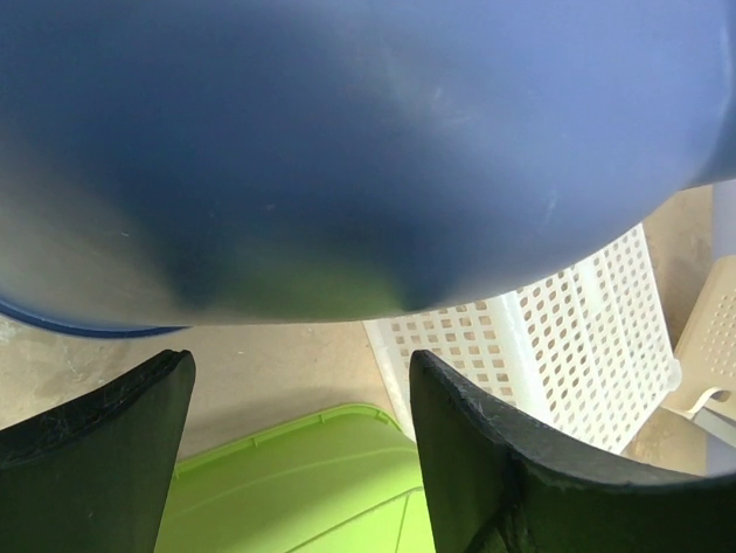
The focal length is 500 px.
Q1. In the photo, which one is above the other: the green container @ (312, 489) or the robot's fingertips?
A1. The robot's fingertips appear above the green container @ (312, 489) in the photo.

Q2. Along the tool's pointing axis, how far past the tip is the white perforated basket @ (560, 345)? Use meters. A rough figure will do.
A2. 0.11 meters more.

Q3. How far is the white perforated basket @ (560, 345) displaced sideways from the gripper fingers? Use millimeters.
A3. Looks like 168 millimeters right.

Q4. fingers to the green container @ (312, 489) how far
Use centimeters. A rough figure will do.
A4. Looks like 15 centimeters.

